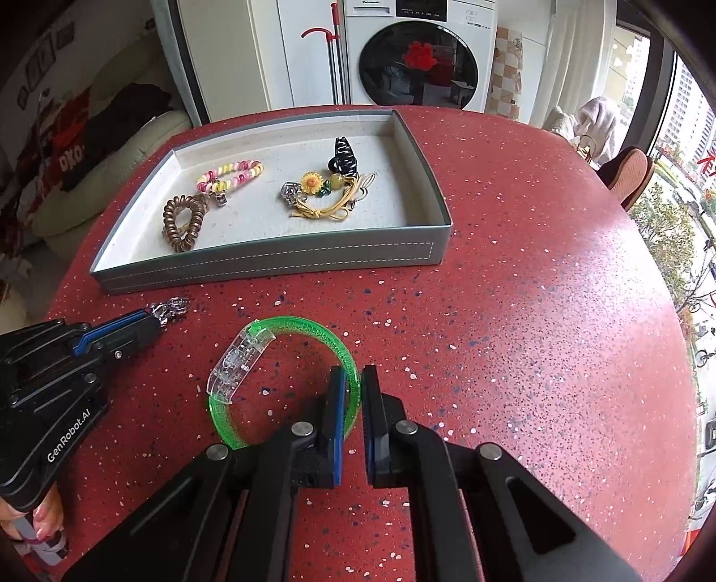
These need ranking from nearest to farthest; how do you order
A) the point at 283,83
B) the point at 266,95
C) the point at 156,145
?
the point at 156,145 < the point at 266,95 < the point at 283,83

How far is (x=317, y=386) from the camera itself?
146 mm

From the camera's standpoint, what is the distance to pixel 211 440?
130 mm

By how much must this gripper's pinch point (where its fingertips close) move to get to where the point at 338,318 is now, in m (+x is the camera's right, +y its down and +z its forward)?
(-0.008, -0.029, 0.036)

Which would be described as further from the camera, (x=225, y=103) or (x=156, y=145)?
(x=225, y=103)

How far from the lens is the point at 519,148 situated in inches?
11.07

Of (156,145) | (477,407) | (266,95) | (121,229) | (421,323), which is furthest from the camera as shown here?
(266,95)

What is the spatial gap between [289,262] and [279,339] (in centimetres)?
4.9

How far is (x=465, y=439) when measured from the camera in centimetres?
12.4

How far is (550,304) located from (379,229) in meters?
0.14

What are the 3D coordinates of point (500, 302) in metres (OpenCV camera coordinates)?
(0.100, -0.002, 0.165)

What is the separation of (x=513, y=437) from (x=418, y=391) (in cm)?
6.4

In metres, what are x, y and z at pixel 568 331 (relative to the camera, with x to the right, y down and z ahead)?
(0.153, 0.018, 0.148)

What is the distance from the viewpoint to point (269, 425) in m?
0.14

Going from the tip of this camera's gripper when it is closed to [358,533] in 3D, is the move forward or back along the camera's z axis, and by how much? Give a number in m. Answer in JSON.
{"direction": "back", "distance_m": 0.027}

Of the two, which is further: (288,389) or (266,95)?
(266,95)

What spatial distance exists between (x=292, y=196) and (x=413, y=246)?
0.11 m

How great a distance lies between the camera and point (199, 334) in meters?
0.17

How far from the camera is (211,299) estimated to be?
0.586 ft

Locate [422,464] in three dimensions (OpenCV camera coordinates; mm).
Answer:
(18, 39, 58)

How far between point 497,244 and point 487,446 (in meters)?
0.17

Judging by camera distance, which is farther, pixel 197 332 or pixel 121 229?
pixel 121 229

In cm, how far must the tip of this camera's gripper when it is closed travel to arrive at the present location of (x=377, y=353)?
2.9

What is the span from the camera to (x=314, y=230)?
0.656 ft

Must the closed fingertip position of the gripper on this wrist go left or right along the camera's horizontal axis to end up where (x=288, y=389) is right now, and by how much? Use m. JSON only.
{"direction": "left", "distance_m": 0.035}

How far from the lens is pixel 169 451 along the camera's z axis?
12.5cm

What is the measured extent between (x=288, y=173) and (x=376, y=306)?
0.17 metres
